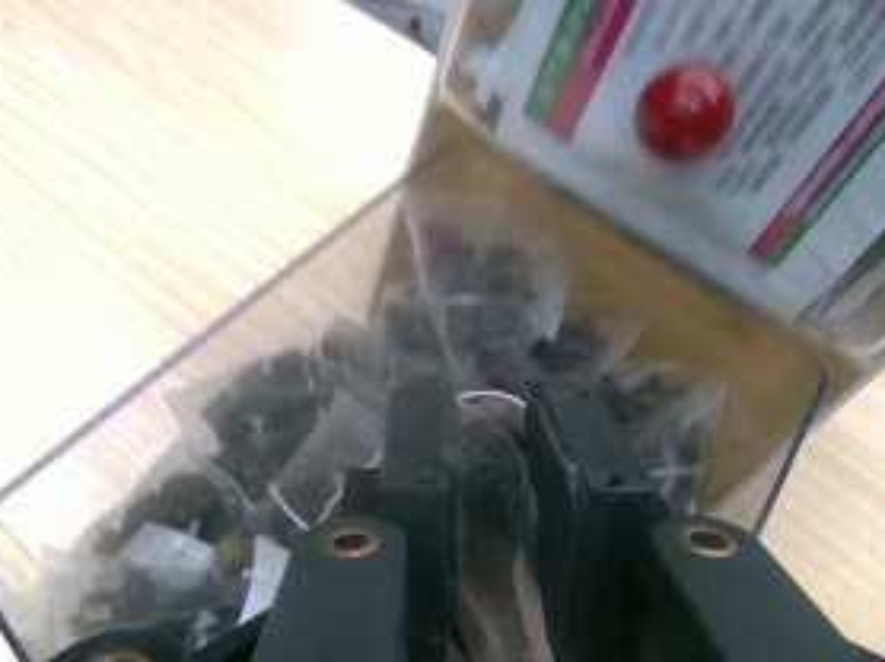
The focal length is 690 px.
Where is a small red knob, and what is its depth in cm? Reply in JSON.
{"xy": [682, 112], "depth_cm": 12.2}
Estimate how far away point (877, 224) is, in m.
0.126
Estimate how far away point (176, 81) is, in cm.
32.9
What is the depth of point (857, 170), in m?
0.123
